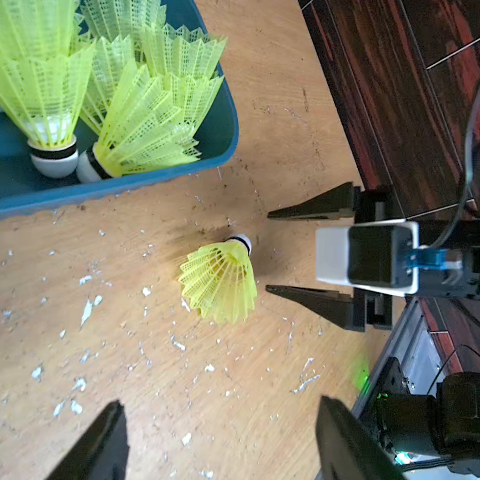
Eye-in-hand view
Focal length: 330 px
width of the shuttlecock at (217, 279) in m? Answer in JSON.
Answer: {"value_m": 0.061}
How far does the camera sit from the shuttlecock at (217, 279) in m? Answer in JSON.
Answer: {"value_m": 0.296}
